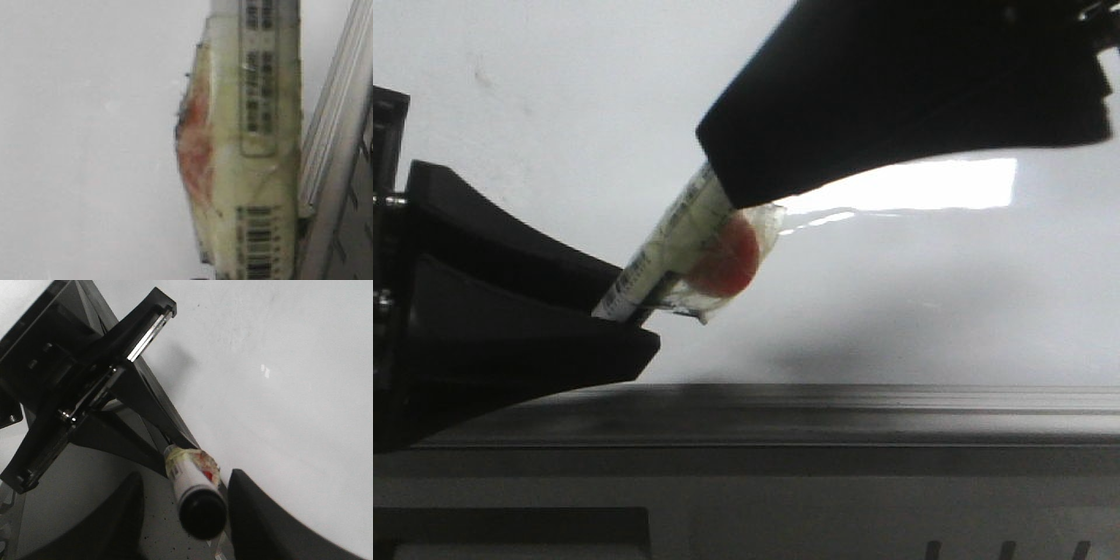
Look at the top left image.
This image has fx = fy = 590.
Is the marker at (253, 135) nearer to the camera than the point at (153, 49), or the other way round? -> marker at (253, 135)
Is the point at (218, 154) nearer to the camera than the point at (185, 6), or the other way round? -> point at (218, 154)
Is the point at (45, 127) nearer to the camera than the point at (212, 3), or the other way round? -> point at (212, 3)
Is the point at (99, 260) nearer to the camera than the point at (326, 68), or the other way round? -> point at (99, 260)
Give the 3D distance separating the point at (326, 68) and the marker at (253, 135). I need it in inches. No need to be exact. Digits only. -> 7
